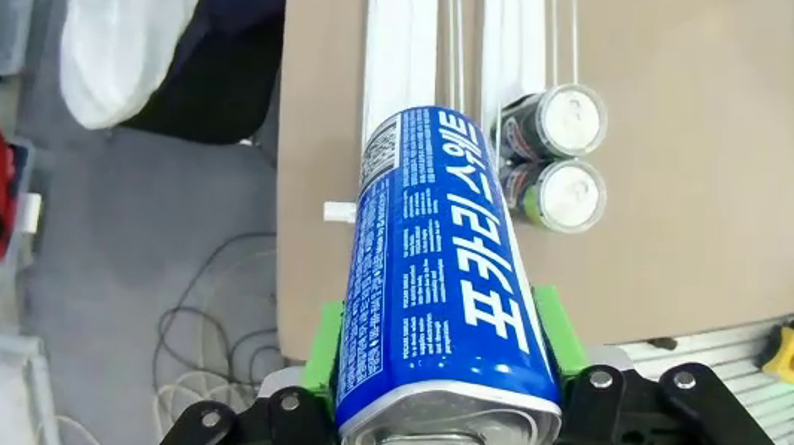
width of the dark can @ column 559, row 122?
5.2 centimeters.
